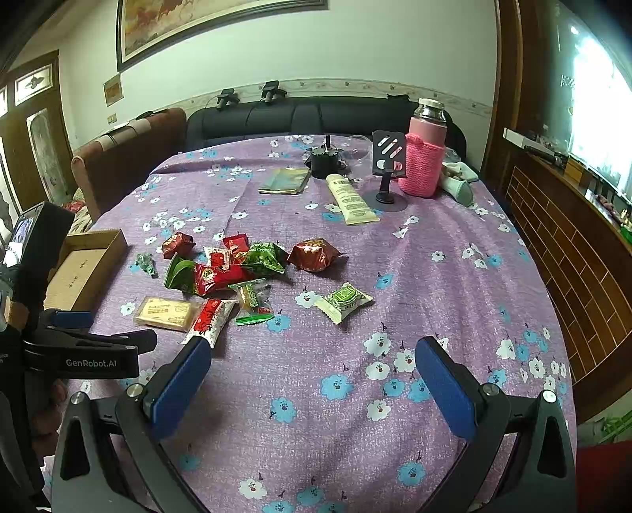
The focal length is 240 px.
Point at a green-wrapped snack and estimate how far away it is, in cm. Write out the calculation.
Location: (347, 298)
Opposite edges: (336, 290), (351, 312)
Apparent size = √((351 − 336)² + (312 − 290)²) = 27 px
True size ≈ 2.5 cm
Depth = focal length × true size / apparent size = 240 × 2.5 / 27 = 22.2 cm
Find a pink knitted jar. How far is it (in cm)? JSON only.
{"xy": [424, 157], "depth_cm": 35.8}
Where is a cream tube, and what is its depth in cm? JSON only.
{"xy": [356, 212], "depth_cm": 35.4}
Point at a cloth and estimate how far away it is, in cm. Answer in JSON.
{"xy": [301, 405], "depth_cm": 17.4}
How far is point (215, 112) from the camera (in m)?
1.302
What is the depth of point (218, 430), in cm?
15.4
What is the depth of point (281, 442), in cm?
15.0
